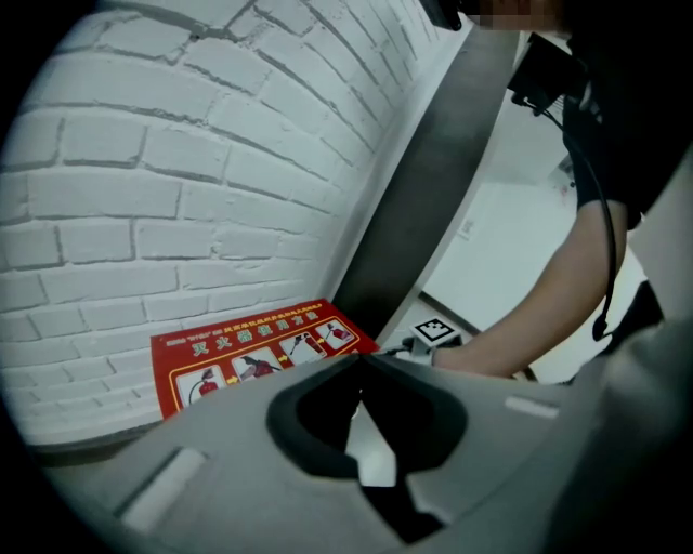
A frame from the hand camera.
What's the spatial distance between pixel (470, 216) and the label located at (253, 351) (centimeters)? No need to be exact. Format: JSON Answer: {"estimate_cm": 371}
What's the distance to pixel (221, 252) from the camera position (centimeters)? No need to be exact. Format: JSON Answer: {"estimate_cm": 23}
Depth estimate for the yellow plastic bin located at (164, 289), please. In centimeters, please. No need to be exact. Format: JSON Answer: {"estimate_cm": null}
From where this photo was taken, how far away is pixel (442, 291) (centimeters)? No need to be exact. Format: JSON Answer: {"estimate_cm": 311}
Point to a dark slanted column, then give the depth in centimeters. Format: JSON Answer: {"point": [421, 161], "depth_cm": 37}
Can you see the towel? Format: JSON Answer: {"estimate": false}
